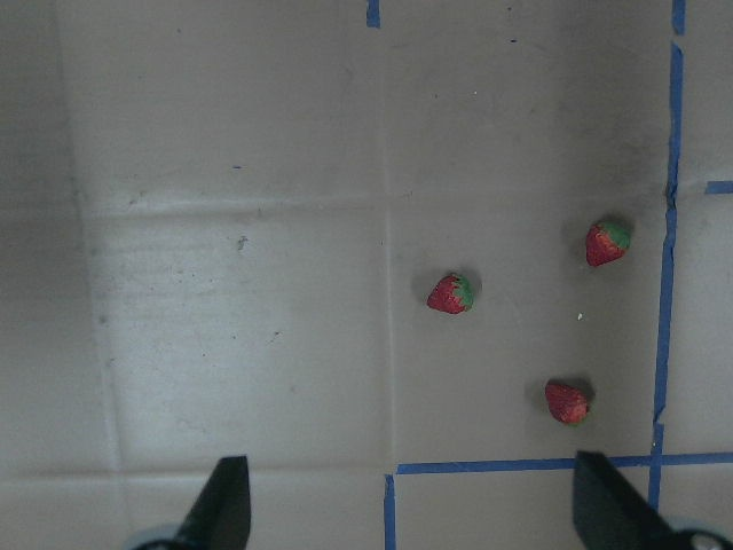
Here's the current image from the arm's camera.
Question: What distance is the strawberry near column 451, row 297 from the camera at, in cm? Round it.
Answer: 42cm.

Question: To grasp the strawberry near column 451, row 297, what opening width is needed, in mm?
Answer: 33mm.

